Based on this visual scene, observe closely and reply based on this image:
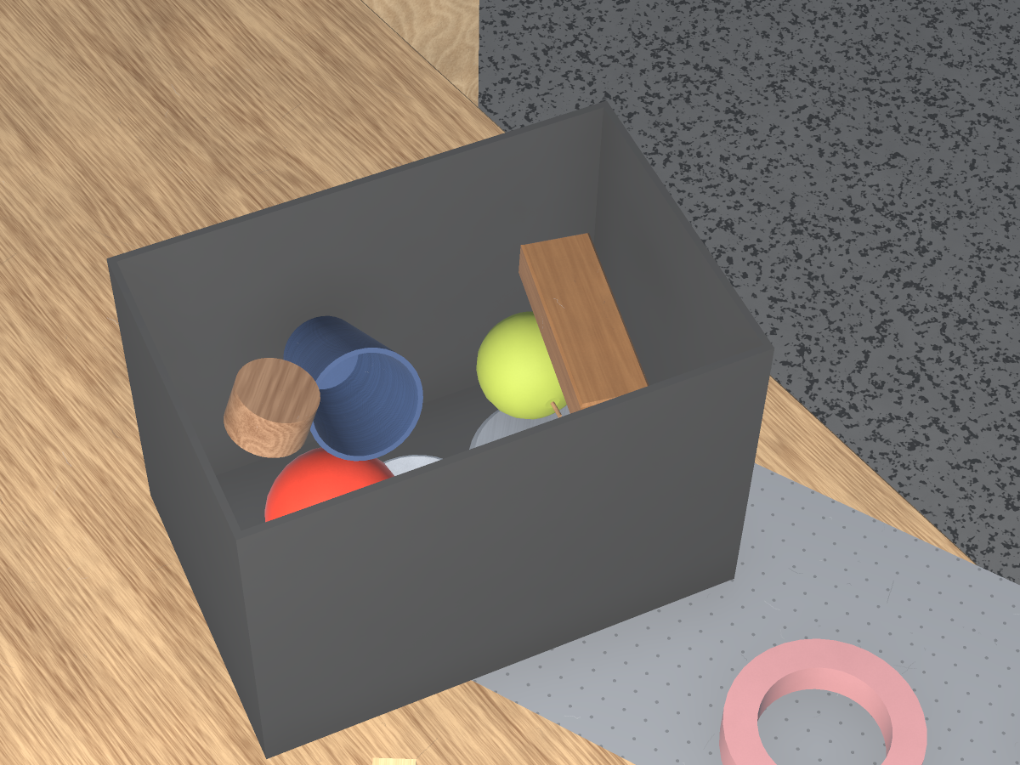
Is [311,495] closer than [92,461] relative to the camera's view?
Yes

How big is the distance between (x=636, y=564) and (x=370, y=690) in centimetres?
16.8

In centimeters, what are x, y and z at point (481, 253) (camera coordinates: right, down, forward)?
(-1.7, -7.7, 133.9)

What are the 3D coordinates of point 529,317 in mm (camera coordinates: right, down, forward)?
(11, -37, 1292)

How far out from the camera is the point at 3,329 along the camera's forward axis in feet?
4.80

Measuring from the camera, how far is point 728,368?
3.856 ft

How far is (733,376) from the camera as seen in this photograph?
1184 mm

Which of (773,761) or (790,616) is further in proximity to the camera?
(790,616)

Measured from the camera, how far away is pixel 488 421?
1.33 meters

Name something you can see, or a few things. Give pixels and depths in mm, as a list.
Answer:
- block (580, 321): 1254 mm
- cup (356, 388): 1318 mm

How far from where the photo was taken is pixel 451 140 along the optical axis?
157.6cm

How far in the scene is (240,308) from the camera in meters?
1.28

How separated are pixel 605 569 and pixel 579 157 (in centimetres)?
24.1

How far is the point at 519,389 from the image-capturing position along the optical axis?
1281 millimetres

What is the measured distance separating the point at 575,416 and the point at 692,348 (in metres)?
0.15

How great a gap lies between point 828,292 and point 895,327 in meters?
0.08

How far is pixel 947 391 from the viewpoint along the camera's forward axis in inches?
91.42

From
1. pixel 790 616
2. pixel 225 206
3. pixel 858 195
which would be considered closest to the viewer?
pixel 790 616
